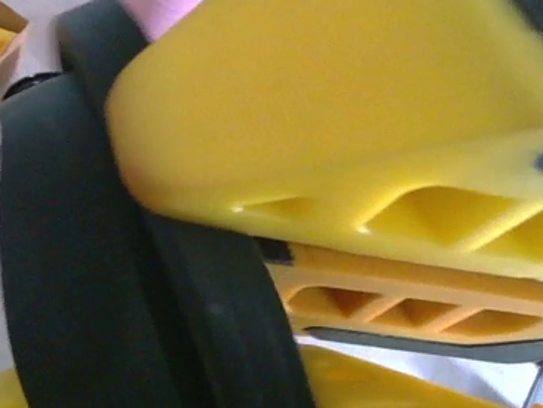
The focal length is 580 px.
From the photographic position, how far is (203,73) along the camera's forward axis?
53 millimetres

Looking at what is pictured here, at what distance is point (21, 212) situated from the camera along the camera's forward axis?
60mm

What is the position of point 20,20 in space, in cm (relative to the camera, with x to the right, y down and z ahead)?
(-22.6, -16.5, 49.0)

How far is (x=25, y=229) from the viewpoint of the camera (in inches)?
2.36

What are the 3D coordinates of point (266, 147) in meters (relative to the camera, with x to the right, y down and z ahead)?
(-0.001, -0.005, 0.050)

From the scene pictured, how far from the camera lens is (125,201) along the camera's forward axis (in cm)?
6.0

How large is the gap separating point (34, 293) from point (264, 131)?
30 mm

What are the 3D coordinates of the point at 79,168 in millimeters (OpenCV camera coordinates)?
(-21, -4, 61)

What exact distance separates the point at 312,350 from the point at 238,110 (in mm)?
49

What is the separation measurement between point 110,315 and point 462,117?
0.038 meters

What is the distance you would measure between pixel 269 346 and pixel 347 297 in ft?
0.078

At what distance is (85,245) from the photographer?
0.195 feet

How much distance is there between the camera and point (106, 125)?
6.0 centimetres

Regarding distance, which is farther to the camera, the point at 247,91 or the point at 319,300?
the point at 319,300

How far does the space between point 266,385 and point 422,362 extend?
527mm

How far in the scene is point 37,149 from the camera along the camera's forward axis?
0.203ft

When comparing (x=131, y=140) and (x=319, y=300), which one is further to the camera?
(x=319, y=300)

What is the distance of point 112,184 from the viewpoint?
0.198 ft

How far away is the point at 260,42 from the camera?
5.2 centimetres

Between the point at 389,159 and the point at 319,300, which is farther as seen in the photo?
the point at 319,300
